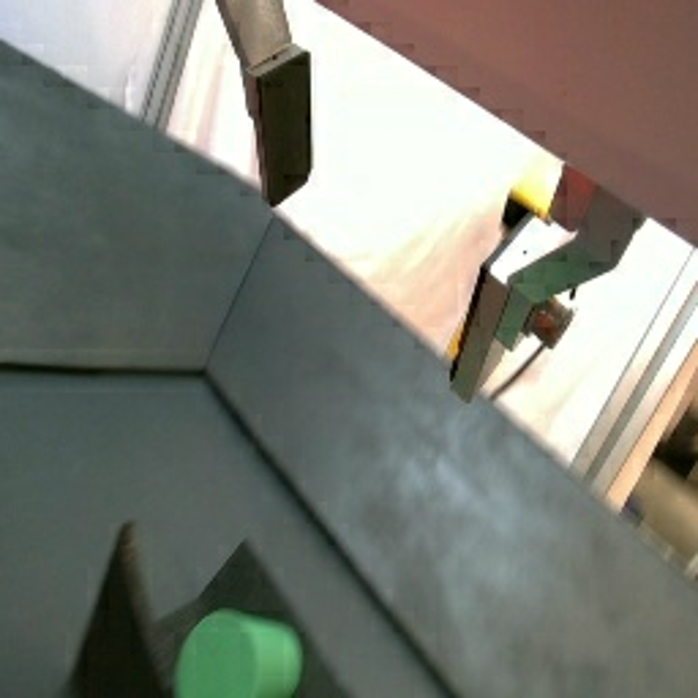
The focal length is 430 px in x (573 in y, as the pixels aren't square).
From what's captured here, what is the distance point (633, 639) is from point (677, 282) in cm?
28.7

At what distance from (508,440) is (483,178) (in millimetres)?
287

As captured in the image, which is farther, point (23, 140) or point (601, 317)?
point (601, 317)

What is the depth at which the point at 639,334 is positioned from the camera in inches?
18.68

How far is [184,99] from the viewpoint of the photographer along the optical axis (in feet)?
2.859

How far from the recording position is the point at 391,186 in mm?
638

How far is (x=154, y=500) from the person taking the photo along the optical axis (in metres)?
0.321

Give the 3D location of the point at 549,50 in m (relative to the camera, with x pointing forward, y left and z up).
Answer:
(0.063, -0.031, 0.034)

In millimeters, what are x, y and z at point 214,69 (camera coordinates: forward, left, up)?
(832, 249, 416)

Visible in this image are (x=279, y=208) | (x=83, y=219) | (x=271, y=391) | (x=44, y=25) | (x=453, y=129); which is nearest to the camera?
(x=83, y=219)

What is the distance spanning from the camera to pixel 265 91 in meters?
0.127

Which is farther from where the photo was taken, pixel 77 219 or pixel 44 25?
pixel 44 25

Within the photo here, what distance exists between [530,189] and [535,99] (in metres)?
0.448

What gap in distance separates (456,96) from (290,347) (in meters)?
0.372

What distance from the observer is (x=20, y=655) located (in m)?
0.206

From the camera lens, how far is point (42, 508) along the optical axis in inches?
10.50

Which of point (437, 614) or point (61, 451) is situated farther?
point (437, 614)

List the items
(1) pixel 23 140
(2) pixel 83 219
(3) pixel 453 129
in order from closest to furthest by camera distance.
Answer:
(1) pixel 23 140, (2) pixel 83 219, (3) pixel 453 129

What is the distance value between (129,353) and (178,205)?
14.4 centimetres

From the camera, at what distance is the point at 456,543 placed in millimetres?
387

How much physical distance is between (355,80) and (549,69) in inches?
26.91

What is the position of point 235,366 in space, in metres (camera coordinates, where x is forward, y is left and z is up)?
(0.493, 0.121, -0.013)

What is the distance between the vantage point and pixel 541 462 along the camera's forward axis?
0.424 m
